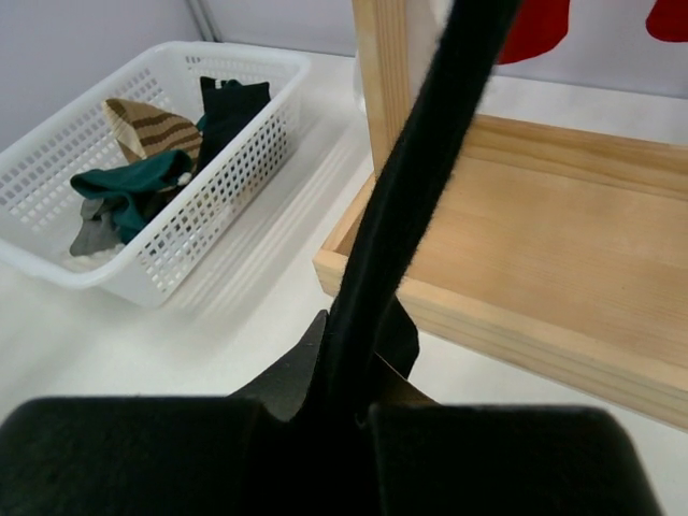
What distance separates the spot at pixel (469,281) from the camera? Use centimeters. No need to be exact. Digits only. 37
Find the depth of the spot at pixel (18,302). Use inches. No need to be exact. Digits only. 18
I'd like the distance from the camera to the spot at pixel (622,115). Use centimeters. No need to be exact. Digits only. 48
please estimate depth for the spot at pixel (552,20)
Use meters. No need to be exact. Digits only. 0.35
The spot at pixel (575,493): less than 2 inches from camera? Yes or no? Yes.
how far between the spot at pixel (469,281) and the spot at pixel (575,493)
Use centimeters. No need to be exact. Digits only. 36
